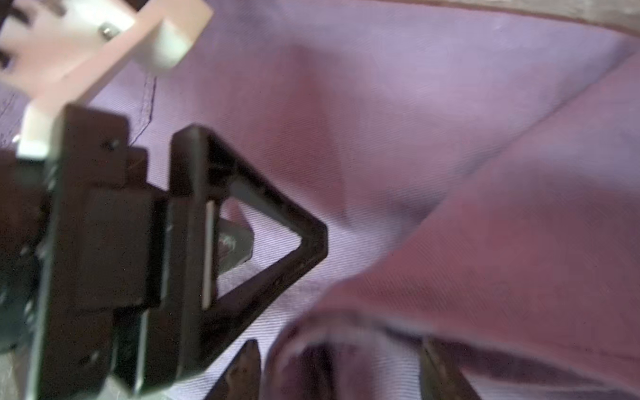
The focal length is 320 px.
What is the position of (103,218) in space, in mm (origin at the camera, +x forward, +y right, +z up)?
(87, -56, -4)

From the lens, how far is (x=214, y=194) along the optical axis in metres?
0.108

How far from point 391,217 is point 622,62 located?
12.0 cm

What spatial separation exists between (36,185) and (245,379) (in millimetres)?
73

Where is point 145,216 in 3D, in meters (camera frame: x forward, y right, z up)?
(0.093, -0.049, -0.004)

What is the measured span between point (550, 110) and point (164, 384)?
17.8cm

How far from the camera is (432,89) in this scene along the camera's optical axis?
0.542ft

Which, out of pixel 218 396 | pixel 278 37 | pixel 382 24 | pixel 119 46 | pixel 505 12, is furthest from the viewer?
pixel 278 37

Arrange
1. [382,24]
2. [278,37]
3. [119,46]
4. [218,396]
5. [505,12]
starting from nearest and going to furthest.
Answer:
1. [218,396]
2. [119,46]
3. [505,12]
4. [382,24]
5. [278,37]

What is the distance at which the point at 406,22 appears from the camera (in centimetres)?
16.9

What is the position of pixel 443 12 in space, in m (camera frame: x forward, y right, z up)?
(0.161, 0.066, 0.094)

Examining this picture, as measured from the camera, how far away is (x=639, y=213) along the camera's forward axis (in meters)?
0.119

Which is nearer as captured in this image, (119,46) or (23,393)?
(23,393)

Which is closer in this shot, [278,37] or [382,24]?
[382,24]

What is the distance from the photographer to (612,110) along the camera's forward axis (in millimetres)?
123

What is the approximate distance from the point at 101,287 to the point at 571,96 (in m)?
0.189

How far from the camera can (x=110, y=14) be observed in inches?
4.47

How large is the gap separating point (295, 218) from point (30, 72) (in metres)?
0.103

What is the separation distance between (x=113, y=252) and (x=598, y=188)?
17.1cm

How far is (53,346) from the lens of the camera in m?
0.077

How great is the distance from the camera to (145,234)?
93 millimetres

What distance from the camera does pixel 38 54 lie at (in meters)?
0.109

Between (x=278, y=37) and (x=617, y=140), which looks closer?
(x=617, y=140)
